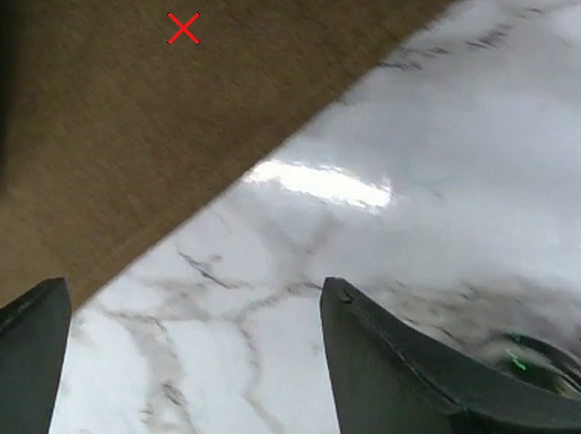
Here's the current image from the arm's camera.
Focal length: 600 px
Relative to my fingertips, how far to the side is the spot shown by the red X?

left 6 millimeters

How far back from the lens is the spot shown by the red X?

219 millimeters

